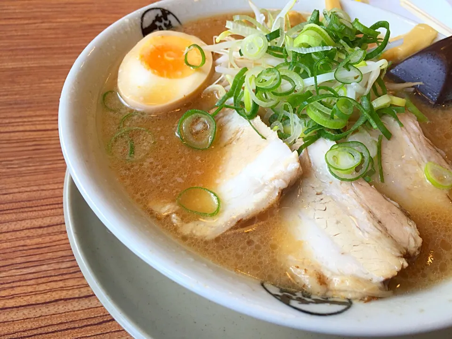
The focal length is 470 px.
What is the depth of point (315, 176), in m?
0.216
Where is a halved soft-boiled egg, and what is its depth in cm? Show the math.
Location: (163, 72)
Edges: (120, 94), (210, 52)
Apparent size = √((210 - 120)² + (94 - 52)²) = 99 px
True size ≈ 5.3 cm
Depth = focal length · true size / apparent size = 470 · 5.3 / 99 = 25.2 cm
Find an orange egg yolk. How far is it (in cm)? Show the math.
Location: (169, 56)
Edges: (140, 52), (200, 62)
Apparent size = √((200 - 140)² + (62 - 52)²) = 61 px
True size ≈ 3.3 cm
Depth = focal length · true size / apparent size = 470 · 3.3 / 61 = 25.4 cm
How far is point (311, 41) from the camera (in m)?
0.233
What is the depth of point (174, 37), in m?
0.267
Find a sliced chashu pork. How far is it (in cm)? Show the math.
Location: (343, 233)
Edges: (301, 157), (388, 293)
Apparent size = √((388 - 301)² + (293 - 157)²) = 161 px
True size ≈ 6.9 cm
Depth = focal length · true size / apparent size = 470 · 6.9 / 161 = 20.1 cm
